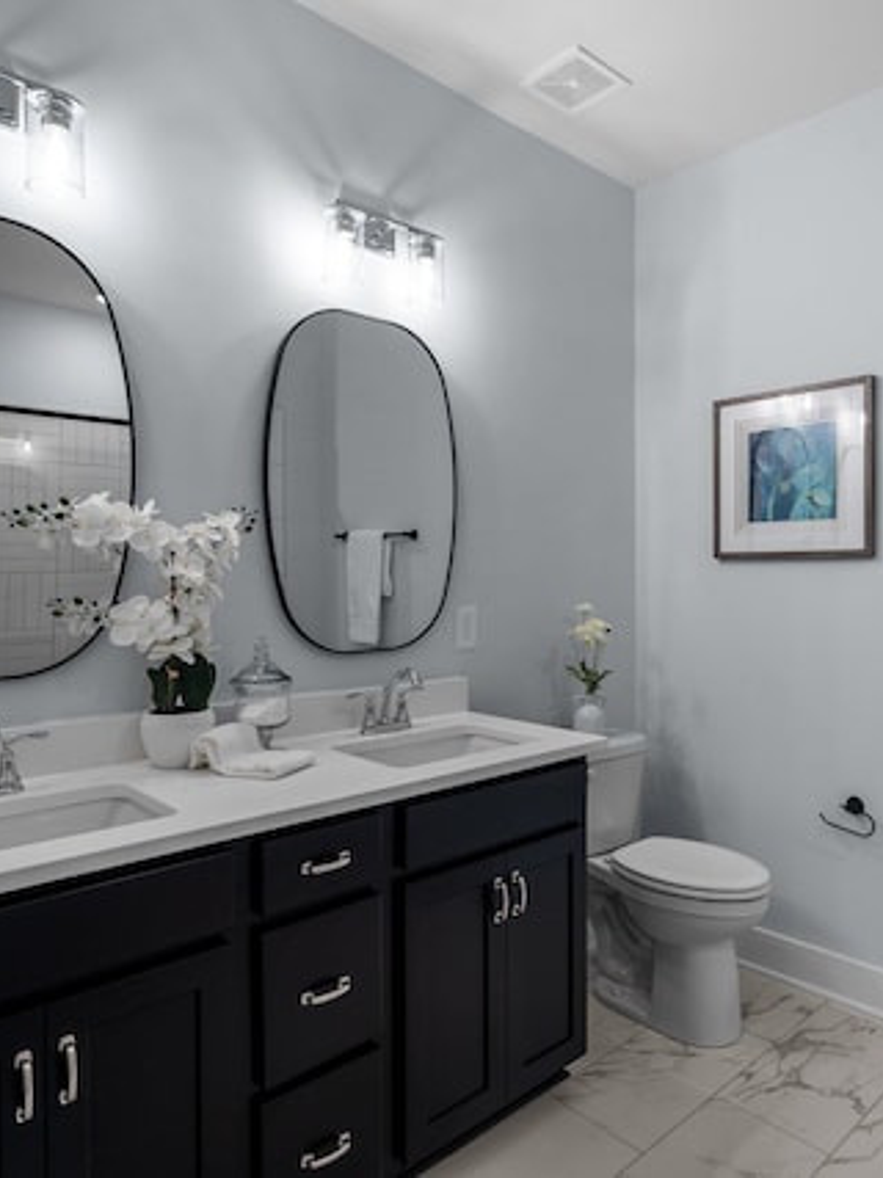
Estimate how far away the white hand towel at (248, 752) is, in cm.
173.0
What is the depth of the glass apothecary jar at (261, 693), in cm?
193.8
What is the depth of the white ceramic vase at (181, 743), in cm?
174.1
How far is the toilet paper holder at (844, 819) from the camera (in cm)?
254.6
